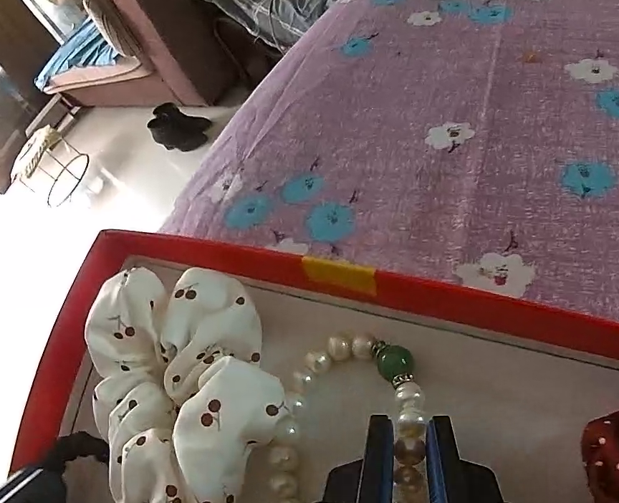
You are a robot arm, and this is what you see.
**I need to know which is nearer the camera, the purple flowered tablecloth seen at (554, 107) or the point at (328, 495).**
The point at (328, 495)

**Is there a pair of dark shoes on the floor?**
Yes, there are dark shoes on the floor.

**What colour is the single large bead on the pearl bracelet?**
The large bead is green.

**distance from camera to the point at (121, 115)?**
About 219cm

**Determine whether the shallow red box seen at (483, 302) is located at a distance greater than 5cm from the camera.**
Yes

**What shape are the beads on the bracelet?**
The beads are roughly round.

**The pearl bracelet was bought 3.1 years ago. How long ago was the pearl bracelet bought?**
The pearl bracelet was bought 3.1 years ago.

